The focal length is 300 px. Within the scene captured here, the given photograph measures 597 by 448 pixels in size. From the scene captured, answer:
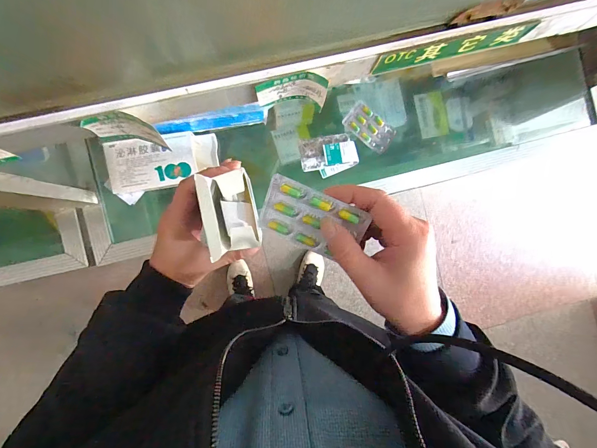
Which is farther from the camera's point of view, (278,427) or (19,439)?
(19,439)

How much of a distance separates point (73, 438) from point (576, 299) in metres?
2.161

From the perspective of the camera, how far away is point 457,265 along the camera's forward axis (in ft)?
4.758

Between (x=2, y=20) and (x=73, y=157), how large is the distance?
27.4 centimetres

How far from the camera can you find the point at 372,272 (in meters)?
0.239

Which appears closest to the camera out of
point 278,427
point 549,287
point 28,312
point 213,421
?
point 213,421

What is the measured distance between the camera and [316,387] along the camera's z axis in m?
0.257

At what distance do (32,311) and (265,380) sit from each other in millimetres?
1492

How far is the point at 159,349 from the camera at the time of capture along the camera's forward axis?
31.9 centimetres

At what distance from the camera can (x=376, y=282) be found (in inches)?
9.39

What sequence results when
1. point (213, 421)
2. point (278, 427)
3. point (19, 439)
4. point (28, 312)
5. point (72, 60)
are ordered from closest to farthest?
point (213, 421), point (278, 427), point (19, 439), point (72, 60), point (28, 312)

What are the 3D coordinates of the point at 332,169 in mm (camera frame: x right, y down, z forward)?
(61, -98, 537)

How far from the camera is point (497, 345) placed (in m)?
1.591

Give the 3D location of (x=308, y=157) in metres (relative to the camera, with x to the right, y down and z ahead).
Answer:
(0.017, -0.117, 0.529)

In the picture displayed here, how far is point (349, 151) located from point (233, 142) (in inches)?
19.58

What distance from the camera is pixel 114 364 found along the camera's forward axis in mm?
301

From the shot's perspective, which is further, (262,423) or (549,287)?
(549,287)

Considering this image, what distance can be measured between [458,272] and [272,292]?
0.894 meters

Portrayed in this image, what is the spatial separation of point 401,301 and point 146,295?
26.5cm

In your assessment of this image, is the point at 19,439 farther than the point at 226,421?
Yes

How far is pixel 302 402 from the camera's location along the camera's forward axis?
0.793 ft

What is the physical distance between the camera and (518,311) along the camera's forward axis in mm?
1554

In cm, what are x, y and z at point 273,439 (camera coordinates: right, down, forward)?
(-1.8, 15.2, 21.3)
